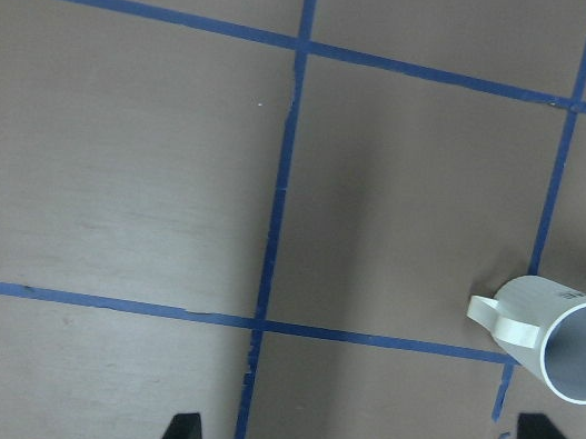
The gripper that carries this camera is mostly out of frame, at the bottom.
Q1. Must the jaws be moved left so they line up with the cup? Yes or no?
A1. no

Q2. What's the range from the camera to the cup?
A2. 45.6 cm

